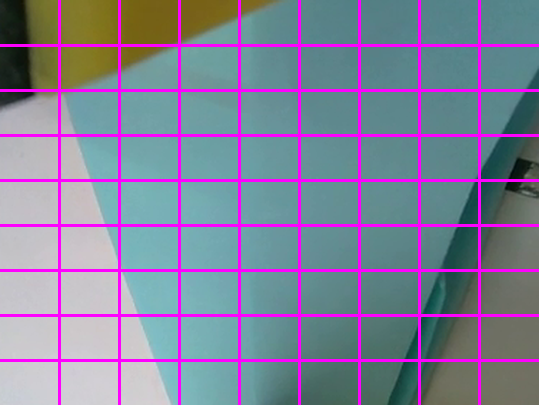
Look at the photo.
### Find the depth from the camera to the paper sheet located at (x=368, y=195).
8.0 cm

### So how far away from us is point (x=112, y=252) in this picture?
11.3 cm

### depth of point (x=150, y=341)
10.8 cm

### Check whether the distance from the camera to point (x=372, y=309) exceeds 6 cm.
yes

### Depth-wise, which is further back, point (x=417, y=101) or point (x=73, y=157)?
point (x=73, y=157)

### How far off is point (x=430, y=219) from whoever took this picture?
7.5 cm

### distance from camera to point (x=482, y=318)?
7.2 cm

